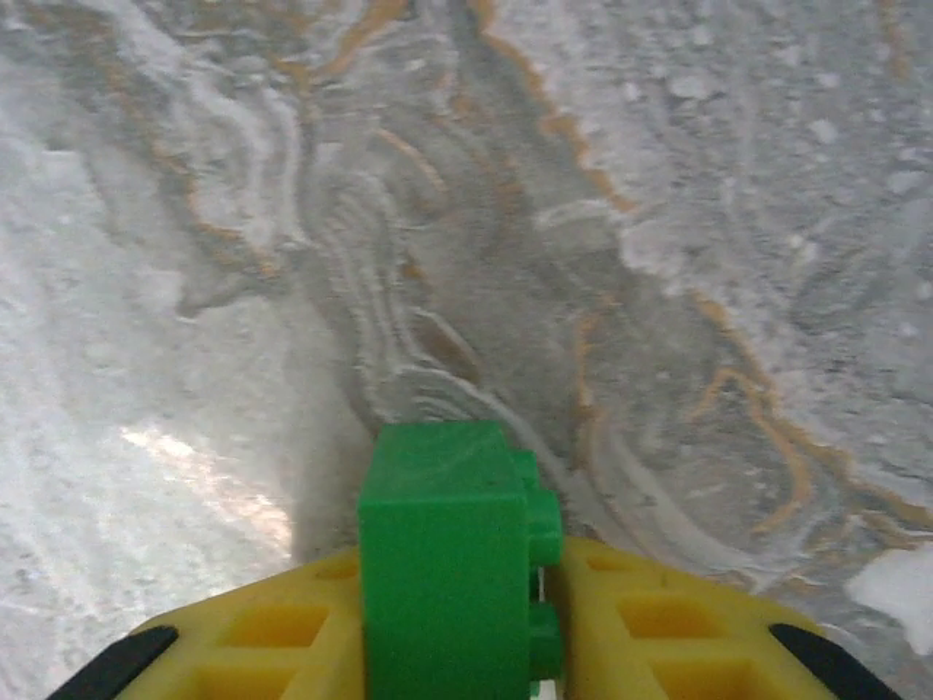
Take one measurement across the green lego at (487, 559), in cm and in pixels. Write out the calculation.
True size ≈ 2.5 cm
Edges: (360, 559), (559, 559)
Apparent size = 559 - 360 = 199 px
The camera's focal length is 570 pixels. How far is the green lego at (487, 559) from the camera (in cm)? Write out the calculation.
Distance = focal length · true size / apparent size = 570 · 2.5 / 199 = 7.2 cm
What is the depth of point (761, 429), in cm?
9.6
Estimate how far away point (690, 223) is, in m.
0.09
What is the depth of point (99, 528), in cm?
9.6
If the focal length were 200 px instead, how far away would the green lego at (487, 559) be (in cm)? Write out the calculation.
Distance = focal length · true size / apparent size = 200 · 2.5 / 199 = 2.5 cm
